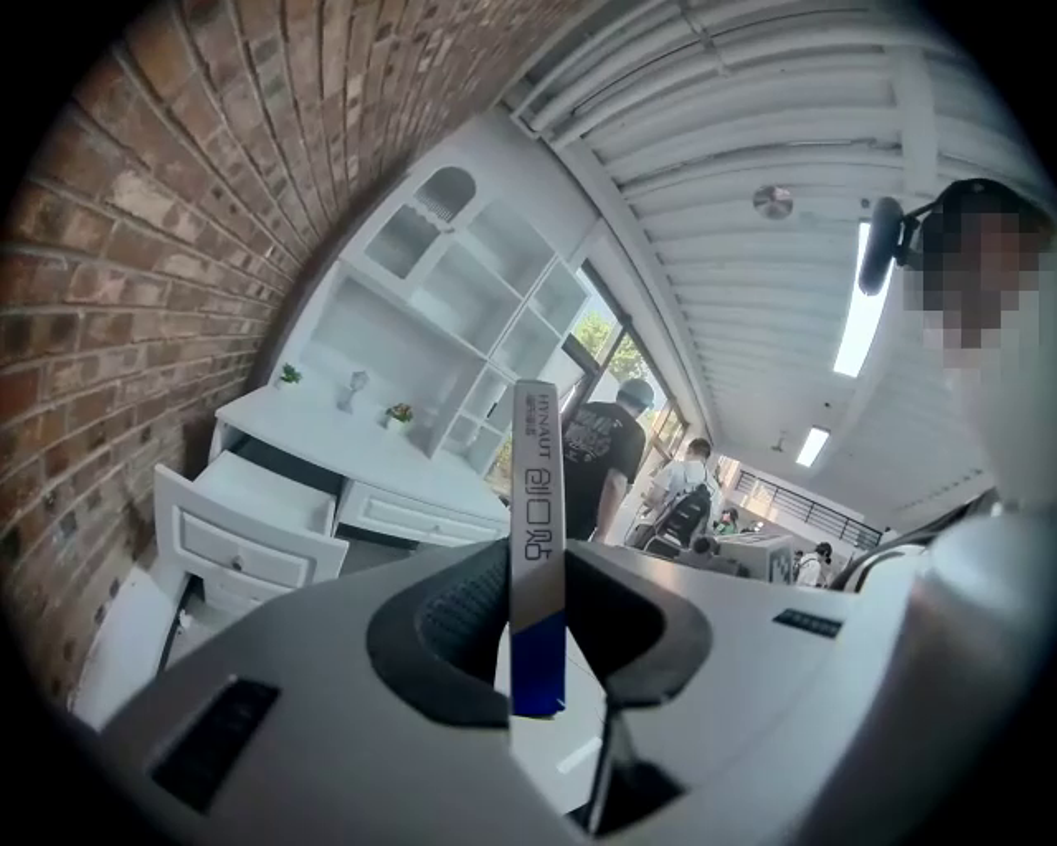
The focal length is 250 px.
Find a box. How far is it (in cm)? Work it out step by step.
Location: (537, 531)
Opposite edges: (509, 550), (564, 550)
Apparent size = 564 - 509 = 55 px
Physical size ≈ 2.2 cm
Distance = focal length * physical size / apparent size = 250 * 2.2 / 55 = 10.0 cm
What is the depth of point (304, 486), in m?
0.543
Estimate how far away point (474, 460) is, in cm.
129.4
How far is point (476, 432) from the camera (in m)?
1.400
